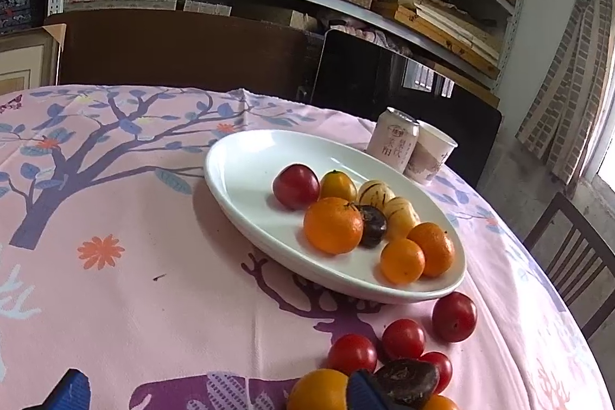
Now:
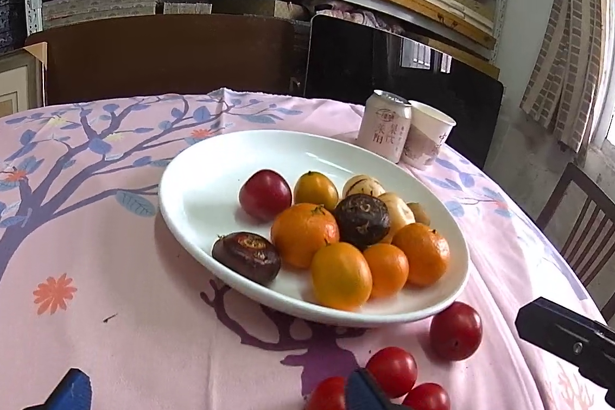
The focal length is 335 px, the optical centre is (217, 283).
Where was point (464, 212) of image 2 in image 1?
[459, 224]
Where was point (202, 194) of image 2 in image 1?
[238, 179]
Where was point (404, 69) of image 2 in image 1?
[405, 89]
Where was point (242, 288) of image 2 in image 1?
[283, 259]
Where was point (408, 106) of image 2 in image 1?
[416, 124]
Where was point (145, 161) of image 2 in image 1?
[176, 145]
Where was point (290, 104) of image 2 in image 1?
[304, 111]
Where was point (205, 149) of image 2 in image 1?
[241, 140]
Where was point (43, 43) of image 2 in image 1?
[63, 25]
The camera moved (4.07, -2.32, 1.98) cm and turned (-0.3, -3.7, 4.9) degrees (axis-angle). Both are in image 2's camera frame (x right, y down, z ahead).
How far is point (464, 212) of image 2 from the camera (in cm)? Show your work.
In image 1: (459, 224)
Lens distortion: too large to triangulate
Depth ~ 31.3 cm
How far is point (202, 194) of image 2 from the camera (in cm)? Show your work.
In image 1: (238, 179)
Lens distortion: small
Without the rotation = (238, 179) rotated by (0.3, 3.7, -4.9) degrees = (251, 174)
Parallax in x = 251 - 202 = 49 px
Pixels from centre = 251 - 217 = 34 px
Depth = (focal length * move right - pixels from centre * move ahead) / parallax = (335 * 4.07 - 34 * 1.98) / 49 = (1363.45 - 67.32) / 49 = 1296.13 / 49 = 26.5 cm
